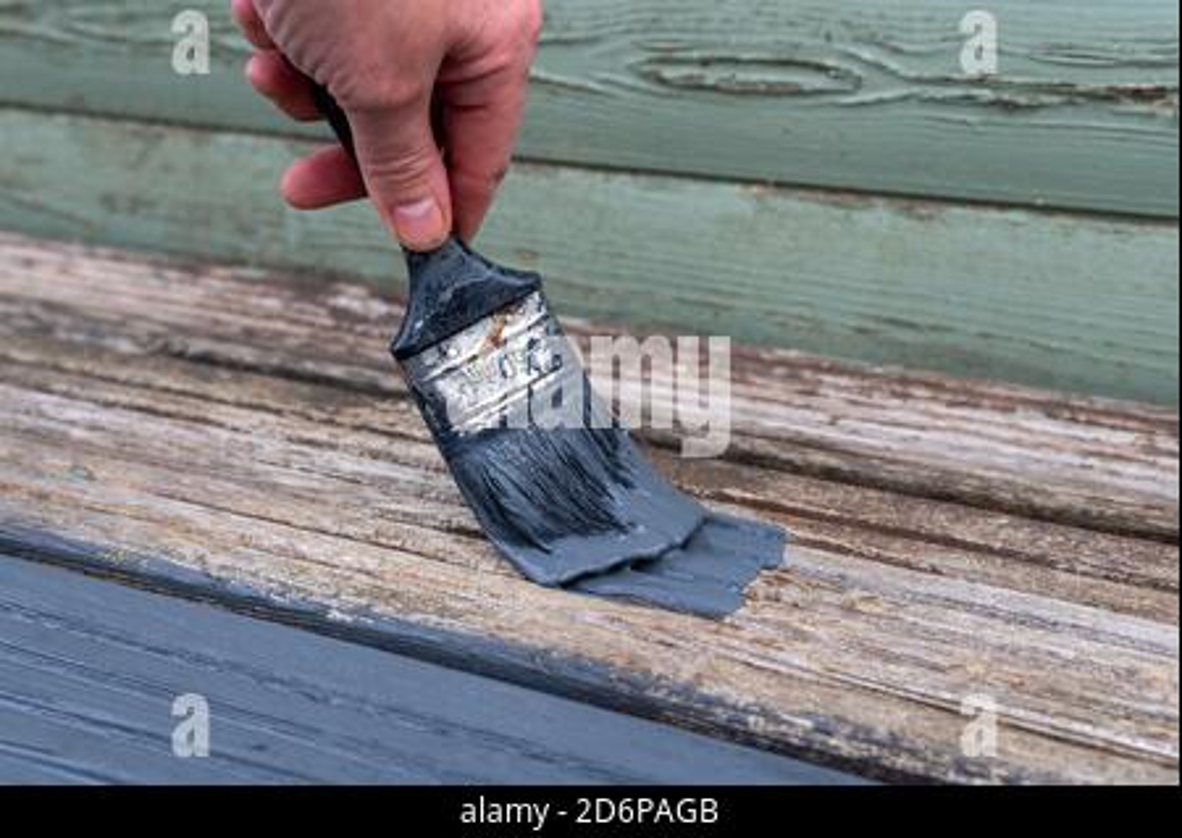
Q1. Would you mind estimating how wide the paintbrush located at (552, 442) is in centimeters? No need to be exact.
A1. 5 cm.

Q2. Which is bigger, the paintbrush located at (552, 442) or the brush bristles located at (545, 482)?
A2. The paintbrush.

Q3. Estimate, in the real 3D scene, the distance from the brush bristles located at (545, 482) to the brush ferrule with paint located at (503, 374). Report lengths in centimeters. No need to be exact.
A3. 4 cm.

